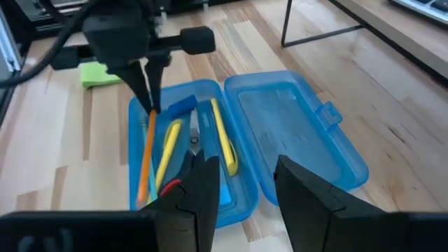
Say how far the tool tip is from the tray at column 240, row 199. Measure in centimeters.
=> Around 18.8 cm, I'd say.
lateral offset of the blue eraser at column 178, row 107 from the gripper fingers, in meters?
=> Best guess: 0.088 m to the left.
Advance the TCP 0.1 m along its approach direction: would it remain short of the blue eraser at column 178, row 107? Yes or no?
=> Yes.
